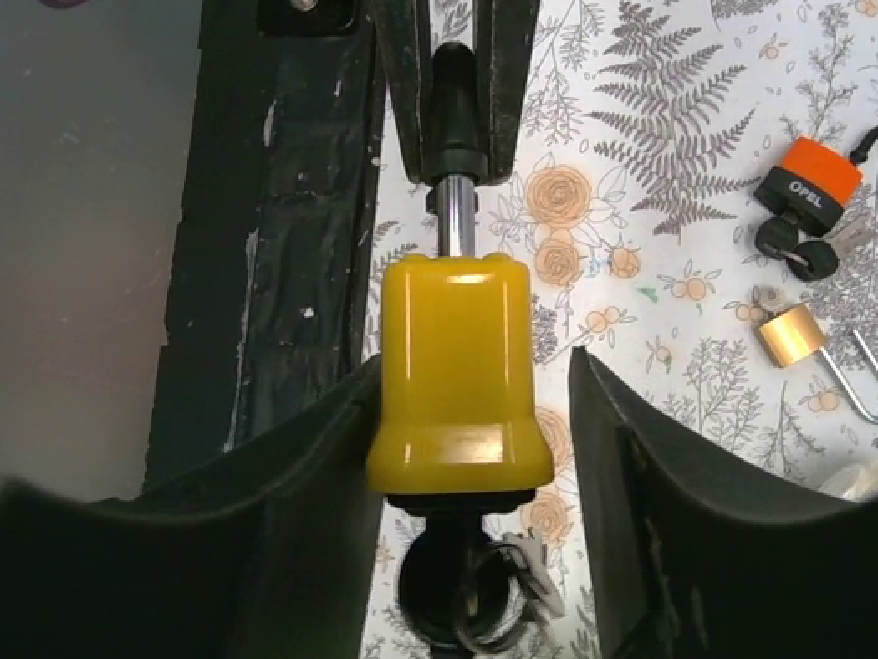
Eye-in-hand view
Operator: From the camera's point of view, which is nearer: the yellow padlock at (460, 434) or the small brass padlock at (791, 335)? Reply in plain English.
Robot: The yellow padlock is the nearer one.
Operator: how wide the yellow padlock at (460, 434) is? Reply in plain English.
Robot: About 0.022 m, judging by the image.
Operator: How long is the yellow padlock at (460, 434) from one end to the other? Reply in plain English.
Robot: I make the yellow padlock at (460, 434) about 0.034 m.
